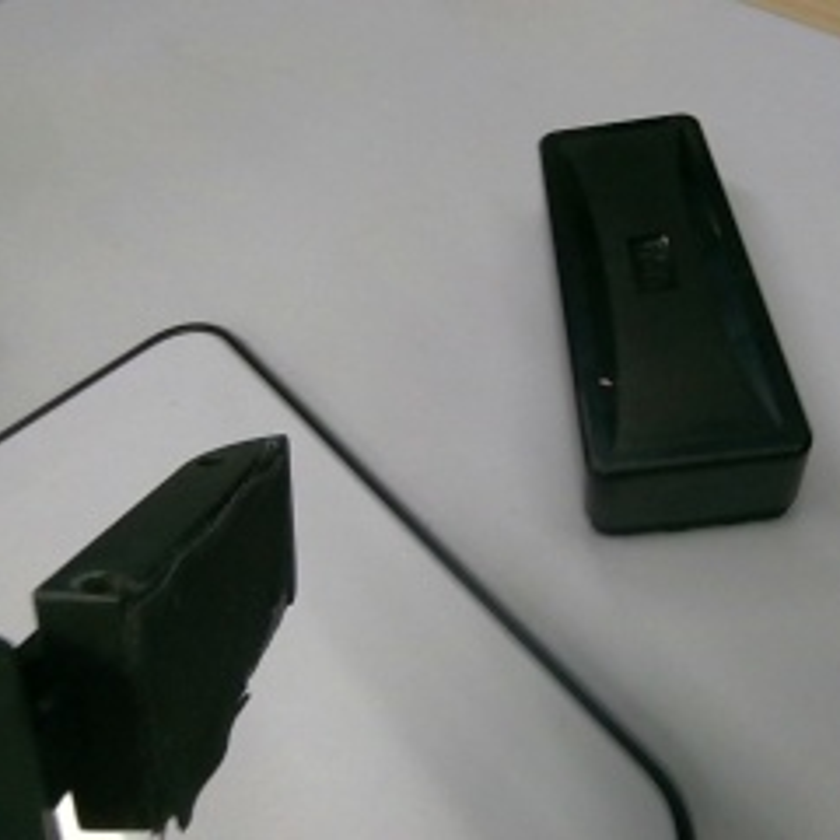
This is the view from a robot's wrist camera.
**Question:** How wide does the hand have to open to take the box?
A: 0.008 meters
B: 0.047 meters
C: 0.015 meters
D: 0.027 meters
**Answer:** B

